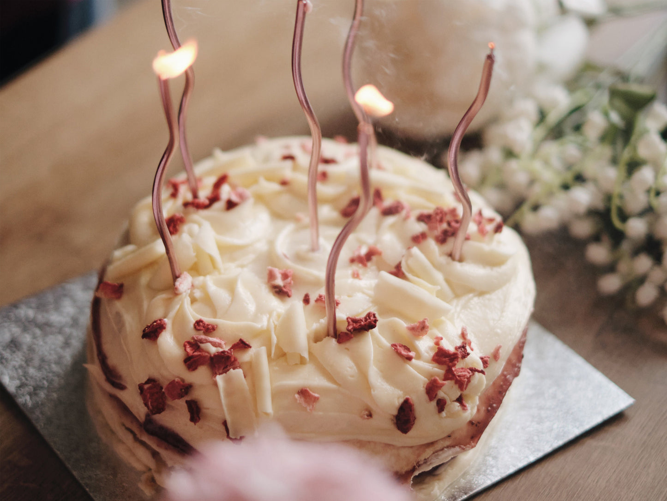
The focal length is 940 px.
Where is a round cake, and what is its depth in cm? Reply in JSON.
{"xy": [277, 314], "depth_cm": 37.0}
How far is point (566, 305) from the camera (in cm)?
47.2
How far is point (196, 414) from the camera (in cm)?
35.3
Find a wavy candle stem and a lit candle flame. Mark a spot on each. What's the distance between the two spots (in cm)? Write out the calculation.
Wavy candle stem: at (455, 154), depth ≈ 36.1 cm
Lit candle flame: at (175, 61), depth ≈ 34.4 cm
Gap in the image plane ≈ 10.9 cm
Depth gap = 36.1 - 34.4 = 1.7 cm
Total distance = √(gap in the image plane² + depth gap²) = √(10.9² + 1.7²) = 11.0 cm
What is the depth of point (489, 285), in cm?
38.8
